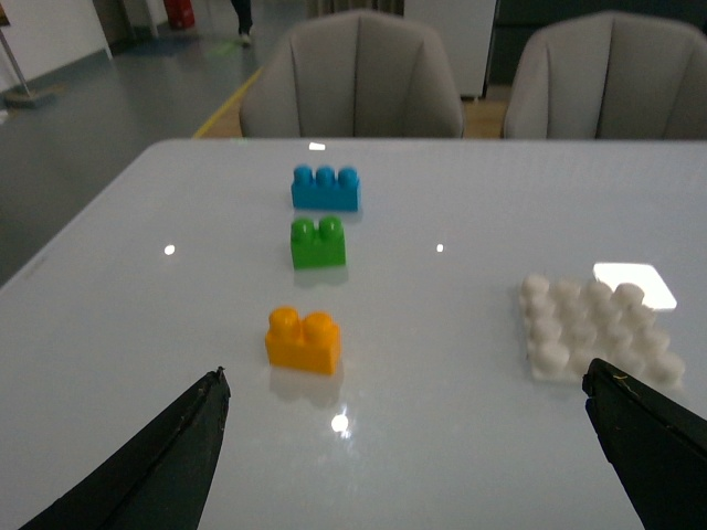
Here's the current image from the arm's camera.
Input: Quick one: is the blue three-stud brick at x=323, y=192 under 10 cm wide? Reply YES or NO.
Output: YES.
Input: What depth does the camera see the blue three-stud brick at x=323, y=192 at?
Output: 62.0 cm.
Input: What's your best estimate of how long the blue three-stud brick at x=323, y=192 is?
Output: 9.5 cm.
